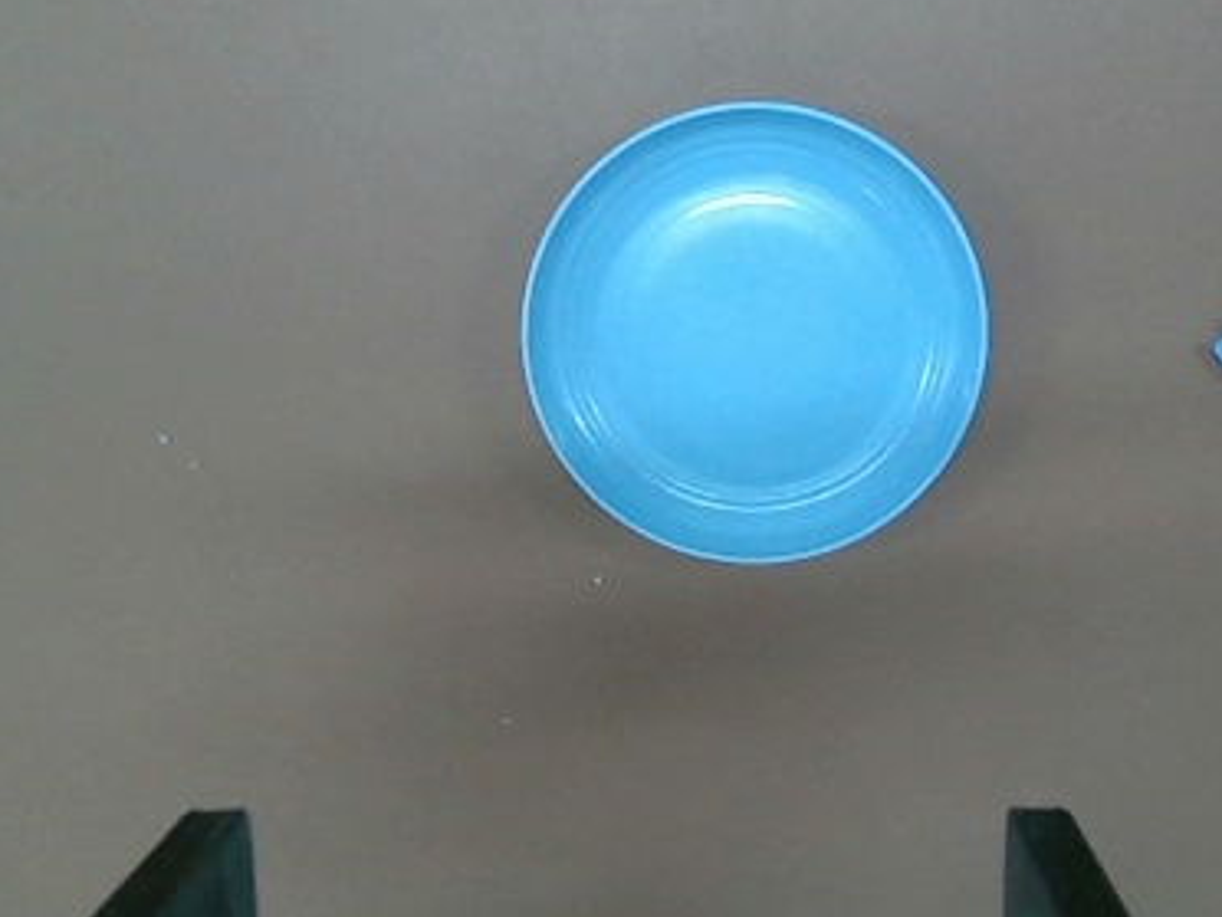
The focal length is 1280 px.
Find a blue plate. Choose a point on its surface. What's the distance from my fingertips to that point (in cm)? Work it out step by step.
Where the fingertips would meet: pixel (633, 838), depth ≈ 16.4 cm
Blue plate: pixel (757, 300), depth ≈ 55.5 cm
Forward = object depth − fingertip depth = 55.5 − 16.4 = 39.1 cm
Right of the fingertips ≈ 2.9 cm
Down from the fingertips ≈ -8.6 cm
Distance = √(forward² + right² + down²) = √(39.1² + 2.9² + (-8.6)²) = 40.1 cm
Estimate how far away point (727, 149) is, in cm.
53.9
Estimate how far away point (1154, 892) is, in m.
0.606
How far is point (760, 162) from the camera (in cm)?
54.3
